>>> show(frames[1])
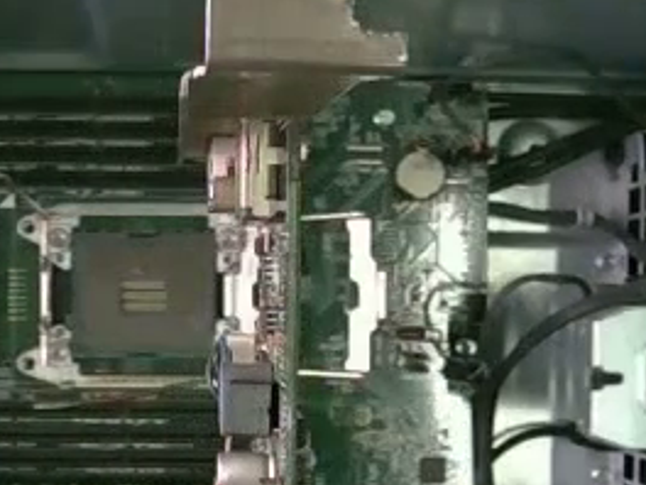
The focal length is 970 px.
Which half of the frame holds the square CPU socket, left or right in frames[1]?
left
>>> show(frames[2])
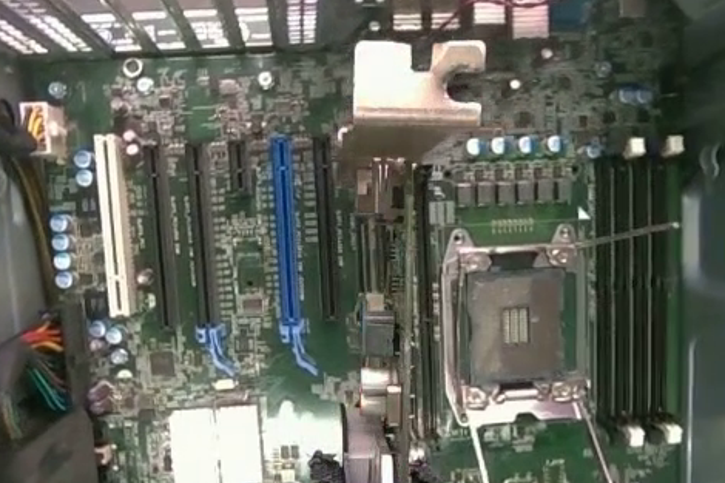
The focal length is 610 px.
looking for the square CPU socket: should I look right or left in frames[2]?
right
